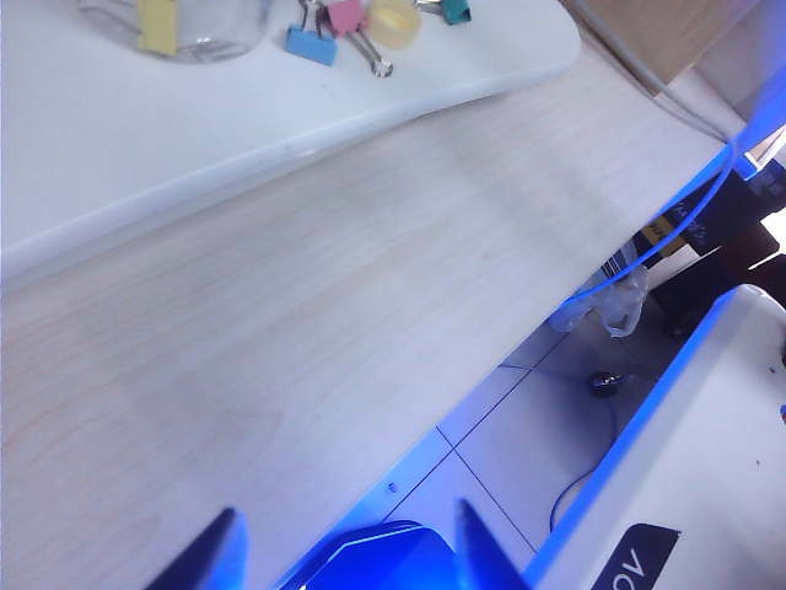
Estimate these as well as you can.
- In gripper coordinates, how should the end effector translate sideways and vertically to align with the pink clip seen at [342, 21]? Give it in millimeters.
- Shift 28 mm left and 62 mm up.
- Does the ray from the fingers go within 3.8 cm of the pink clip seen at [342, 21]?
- No
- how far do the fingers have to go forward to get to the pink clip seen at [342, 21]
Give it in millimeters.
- 285 mm more.
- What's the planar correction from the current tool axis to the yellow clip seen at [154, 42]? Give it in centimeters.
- Move 10.6 cm left and 5.7 cm up.
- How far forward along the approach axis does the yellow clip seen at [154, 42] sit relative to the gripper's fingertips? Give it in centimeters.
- The yellow clip seen at [154, 42]: 21.4 cm.
